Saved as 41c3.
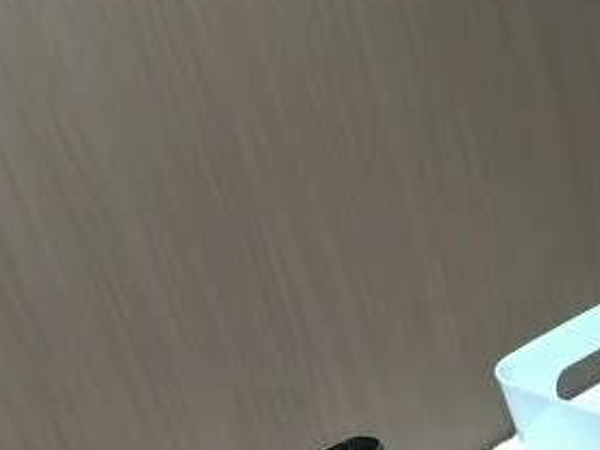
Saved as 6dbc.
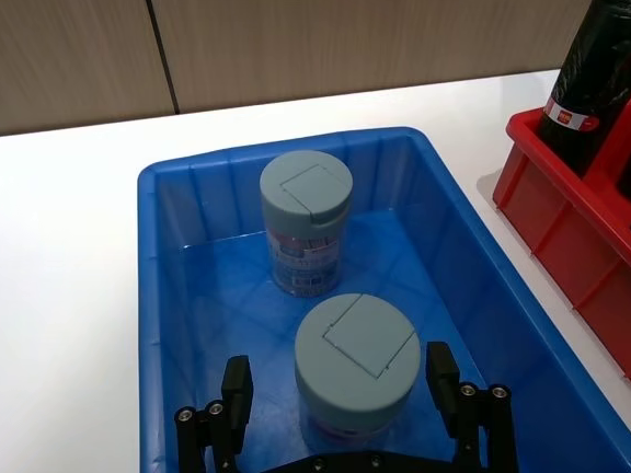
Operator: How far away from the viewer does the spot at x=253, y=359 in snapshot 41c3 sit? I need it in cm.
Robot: 58.7 cm
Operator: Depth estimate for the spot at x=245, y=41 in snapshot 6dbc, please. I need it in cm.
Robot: 36.9 cm
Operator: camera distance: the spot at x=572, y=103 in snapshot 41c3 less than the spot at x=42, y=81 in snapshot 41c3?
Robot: No
